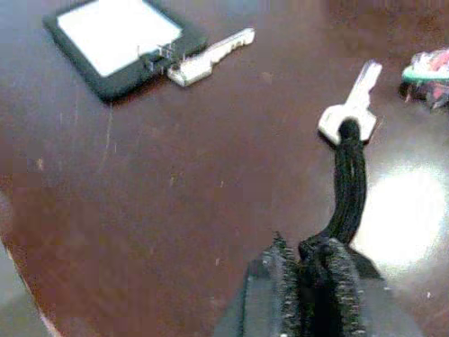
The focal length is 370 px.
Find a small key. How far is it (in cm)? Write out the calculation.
Position in the image: (194, 68)
Opposite edges: (172, 79), (254, 38)
Span in the image = √((254 − 172)² + (79 − 38)²) = 92 px
True span ≈ 4.8 cm
Distance from the camera = focal length × true span / span in the image = 370 × 4.8 / 92 = 19.3 cm
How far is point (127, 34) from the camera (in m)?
0.20
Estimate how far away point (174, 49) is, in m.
0.19
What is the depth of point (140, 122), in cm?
16.8
